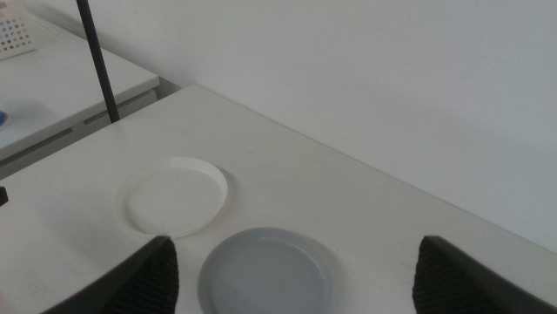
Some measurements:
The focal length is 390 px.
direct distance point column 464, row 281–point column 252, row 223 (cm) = 55.6
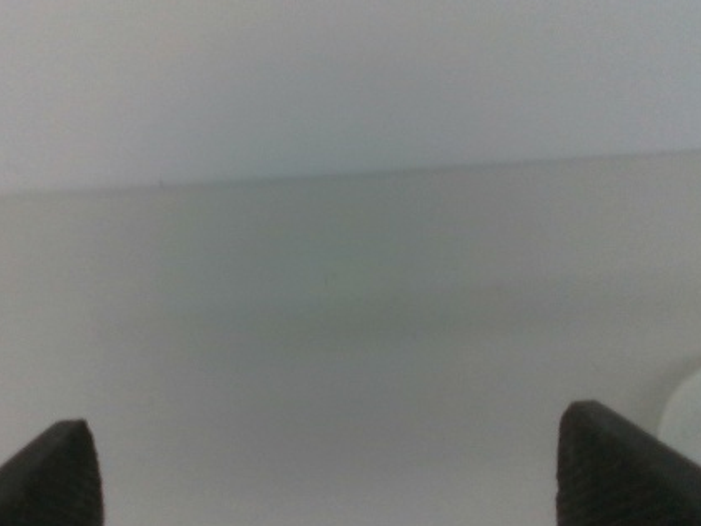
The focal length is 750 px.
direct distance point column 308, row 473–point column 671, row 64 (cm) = 41.9
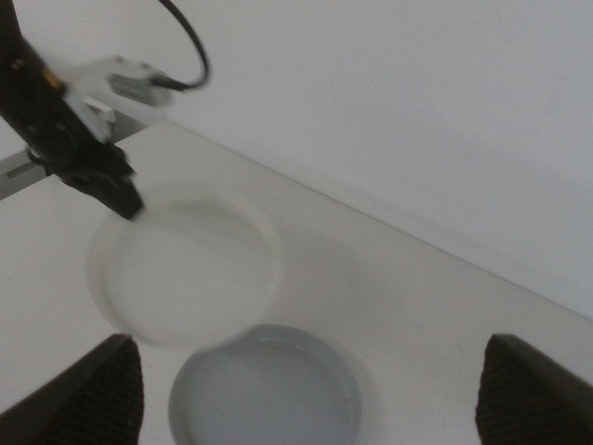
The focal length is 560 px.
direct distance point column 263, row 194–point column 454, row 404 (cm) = 38.8
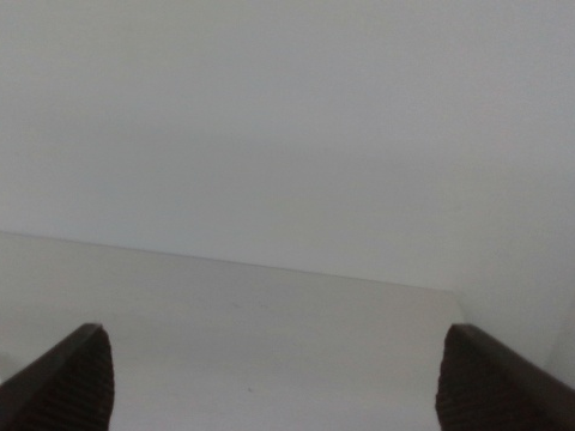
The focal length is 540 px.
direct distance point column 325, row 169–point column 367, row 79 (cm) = 10.8
